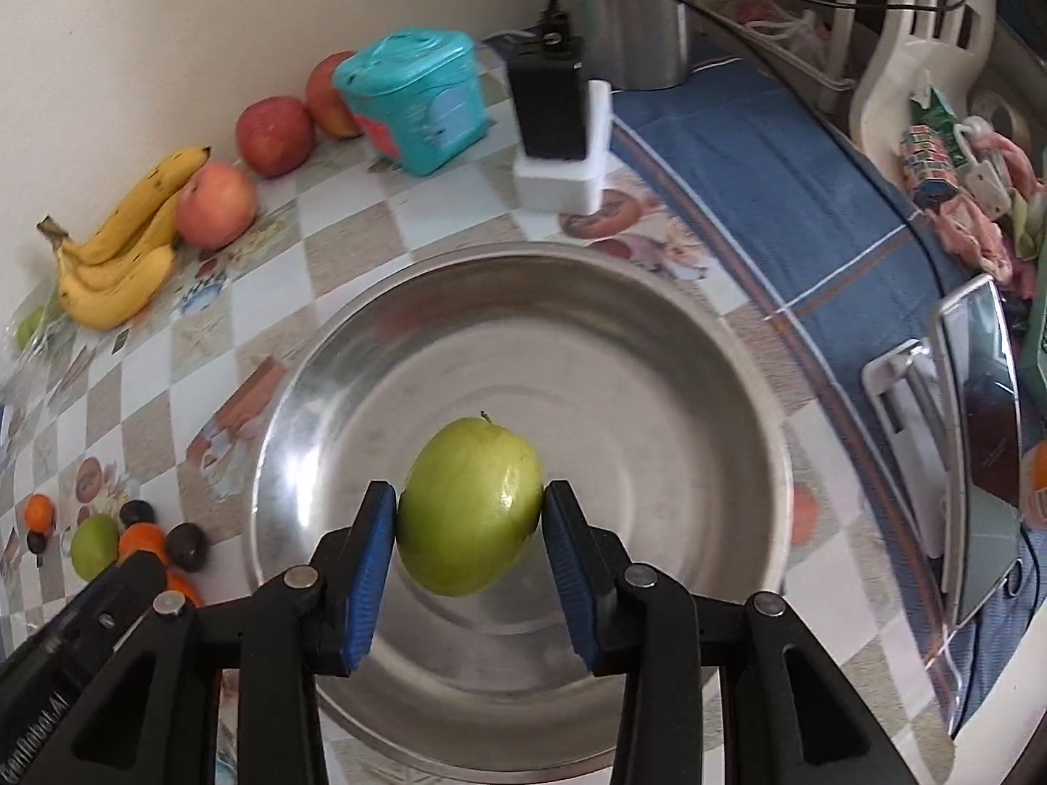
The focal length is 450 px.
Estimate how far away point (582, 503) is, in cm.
18.3
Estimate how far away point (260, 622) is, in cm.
6.1
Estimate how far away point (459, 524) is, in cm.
10.2
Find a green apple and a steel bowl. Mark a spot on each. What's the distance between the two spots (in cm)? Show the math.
Green apple: pixel (470, 503), depth: about 10.2 cm
Steel bowl: pixel (743, 388), depth: about 15.2 cm
Difference in the image plane: about 11.2 cm
Depth difference = 15.2 - 10.2 = 5.0 cm
Straight-line distance = sqrt(difference in the image plane^2 + depth difference^2) = sqrt(11.2^2 + 5.0^2) = 12.3 cm
